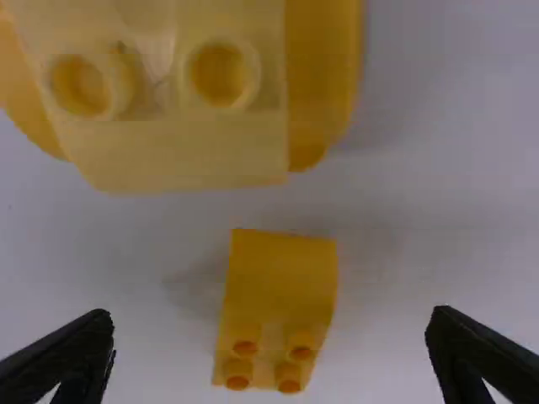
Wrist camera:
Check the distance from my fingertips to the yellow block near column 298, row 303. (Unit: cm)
1.1
